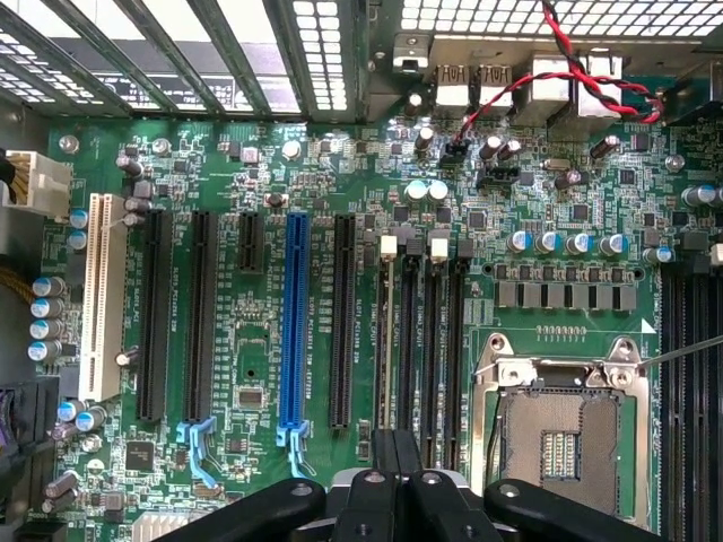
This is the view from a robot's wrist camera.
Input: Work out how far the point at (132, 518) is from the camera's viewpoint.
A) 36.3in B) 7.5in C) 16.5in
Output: B
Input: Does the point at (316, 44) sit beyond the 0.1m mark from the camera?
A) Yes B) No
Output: A
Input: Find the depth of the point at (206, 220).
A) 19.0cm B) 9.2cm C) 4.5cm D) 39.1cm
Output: A
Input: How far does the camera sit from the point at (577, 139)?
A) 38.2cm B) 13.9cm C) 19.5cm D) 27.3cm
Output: C
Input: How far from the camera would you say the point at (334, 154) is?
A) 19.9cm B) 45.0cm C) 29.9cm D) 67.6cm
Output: A
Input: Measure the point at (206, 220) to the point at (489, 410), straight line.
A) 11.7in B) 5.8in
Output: B
